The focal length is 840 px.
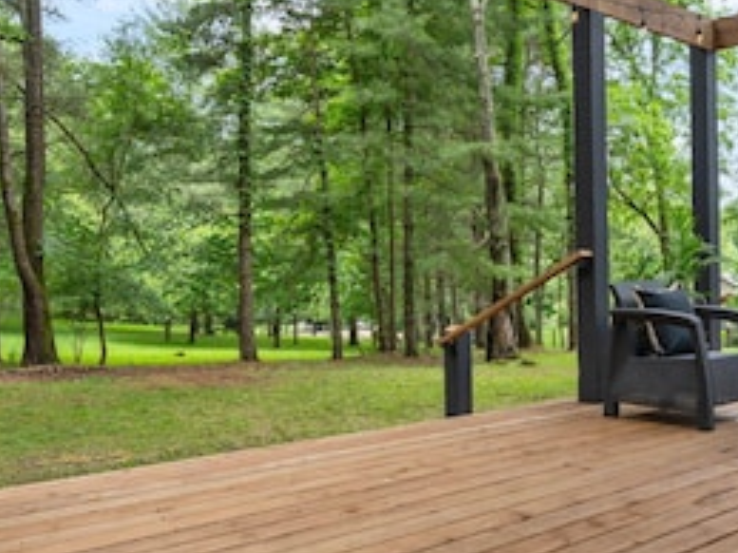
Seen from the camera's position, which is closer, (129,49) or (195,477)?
(195,477)

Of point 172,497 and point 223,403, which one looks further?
point 223,403

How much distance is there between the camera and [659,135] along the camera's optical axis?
15339mm

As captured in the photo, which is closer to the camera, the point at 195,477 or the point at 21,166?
the point at 195,477

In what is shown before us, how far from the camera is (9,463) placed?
563 centimetres

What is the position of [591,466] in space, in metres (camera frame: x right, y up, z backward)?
(0.97, -0.82, -3.57)

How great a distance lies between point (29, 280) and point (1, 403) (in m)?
3.43

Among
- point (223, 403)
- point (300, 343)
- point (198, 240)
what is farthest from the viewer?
point (300, 343)

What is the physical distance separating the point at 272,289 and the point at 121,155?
5263 millimetres

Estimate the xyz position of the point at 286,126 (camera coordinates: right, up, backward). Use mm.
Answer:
(-1219, 2315, -13008)

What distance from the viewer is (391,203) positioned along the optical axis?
13.8 meters

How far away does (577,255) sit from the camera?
5.22 meters

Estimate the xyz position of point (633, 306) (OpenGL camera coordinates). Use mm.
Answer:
(1506, -167, -4593)

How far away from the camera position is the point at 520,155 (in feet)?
41.2

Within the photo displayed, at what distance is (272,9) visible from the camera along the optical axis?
41.3ft

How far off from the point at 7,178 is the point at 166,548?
9350mm

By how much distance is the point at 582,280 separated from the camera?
17.3 ft

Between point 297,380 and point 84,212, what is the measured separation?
578 cm

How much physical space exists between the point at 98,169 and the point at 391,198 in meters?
4.43

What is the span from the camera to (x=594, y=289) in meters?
5.18

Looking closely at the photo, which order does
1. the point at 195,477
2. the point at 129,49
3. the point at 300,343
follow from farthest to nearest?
the point at 300,343 > the point at 129,49 > the point at 195,477

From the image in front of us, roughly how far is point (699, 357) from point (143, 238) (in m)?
10.1

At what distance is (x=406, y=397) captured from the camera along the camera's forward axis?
8256mm
